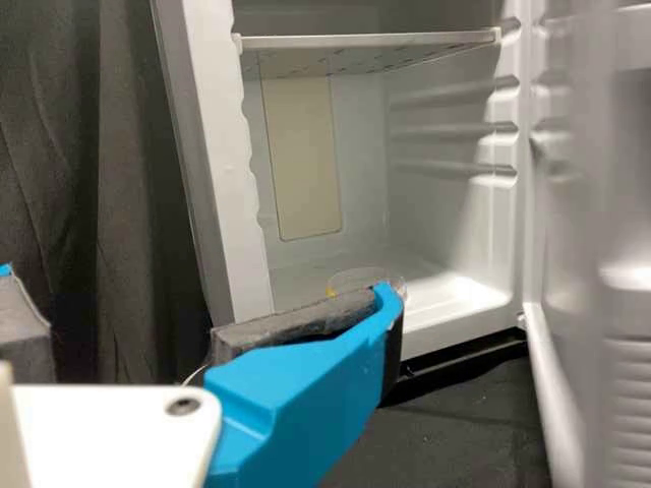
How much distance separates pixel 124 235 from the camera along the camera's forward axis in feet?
2.458

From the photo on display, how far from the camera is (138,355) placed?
2.555ft

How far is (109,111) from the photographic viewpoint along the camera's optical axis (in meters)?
0.718

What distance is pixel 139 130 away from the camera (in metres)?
0.729

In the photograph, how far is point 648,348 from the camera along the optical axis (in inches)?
8.05

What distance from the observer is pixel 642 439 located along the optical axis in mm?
215

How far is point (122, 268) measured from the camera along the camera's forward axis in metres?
0.753

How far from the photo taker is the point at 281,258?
65.5 cm

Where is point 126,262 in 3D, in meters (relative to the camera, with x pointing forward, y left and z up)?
(0.753, 0.320, -0.037)

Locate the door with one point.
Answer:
[600, 202]
